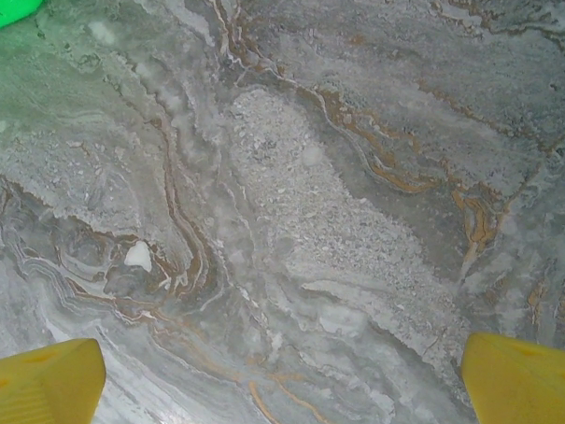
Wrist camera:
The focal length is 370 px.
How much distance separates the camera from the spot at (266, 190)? 216 mm
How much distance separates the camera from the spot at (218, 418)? 200 mm
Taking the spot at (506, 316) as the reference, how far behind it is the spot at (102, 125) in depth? 93 mm
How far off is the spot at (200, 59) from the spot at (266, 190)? 107 mm
